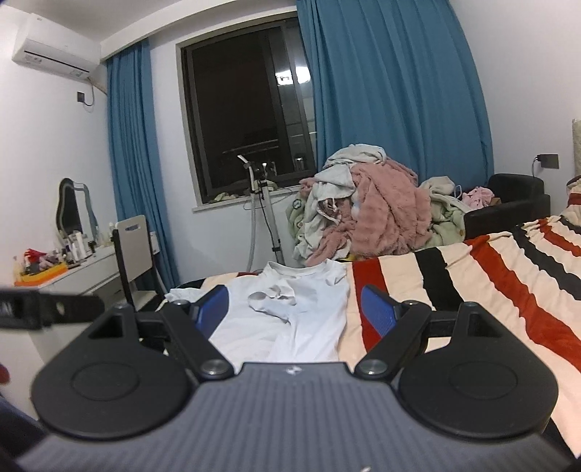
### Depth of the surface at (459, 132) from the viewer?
1.72m

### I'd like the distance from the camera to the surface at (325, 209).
1.44m

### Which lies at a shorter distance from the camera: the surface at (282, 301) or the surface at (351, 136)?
the surface at (282, 301)

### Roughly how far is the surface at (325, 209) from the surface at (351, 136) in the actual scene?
0.68m

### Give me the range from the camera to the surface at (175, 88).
1.85m

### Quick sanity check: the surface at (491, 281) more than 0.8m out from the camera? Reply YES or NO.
NO

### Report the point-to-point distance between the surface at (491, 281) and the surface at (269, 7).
2.31m

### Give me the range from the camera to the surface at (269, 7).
1.64m

